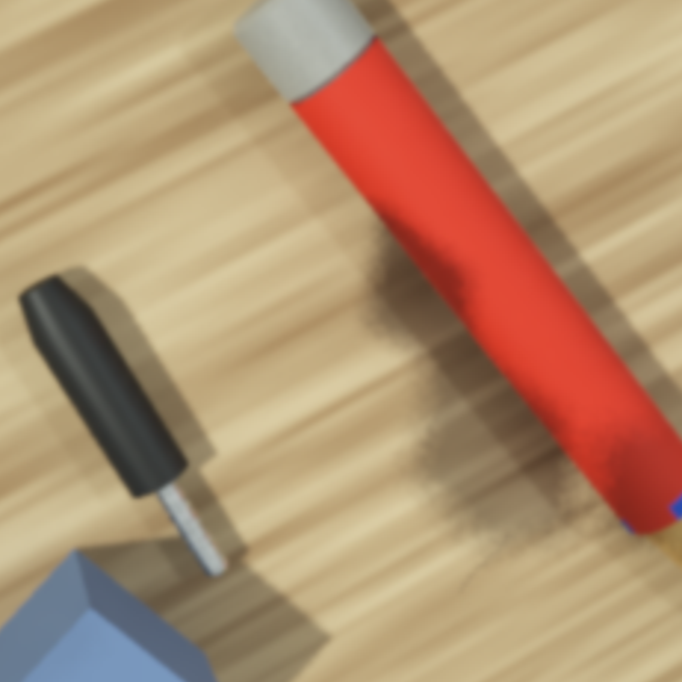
I want to know how far the spot at pixel (196,621) is from the camera.
A. 169mm
B. 242mm
C. 346mm
D. 119mm
B
i need the depth for the plug at (113,405)
A. 223mm
B. 87mm
C. 139mm
D. 356mm
A
What's the distance from my viewpoint to the marker at (494,276)?
A. 91mm
B. 227mm
C. 144mm
B
Depth of the spot at pixel (116,538) from the viewer?
A. 75mm
B. 237mm
C. 133mm
B
Can you see whether the spot at pixel (405,299) or the spot at pixel (95,648) is farther from the camera?
A. the spot at pixel (405,299)
B. the spot at pixel (95,648)
A
Next, the distance between the plug at (113,405) and the marker at (494,276).
A. 60mm
B. 18mm
C. 27mm
D. 41mm
A
The spot at pixel (352,287) — depth?
A. 239mm
B. 66mm
C. 101mm
D. 156mm
A
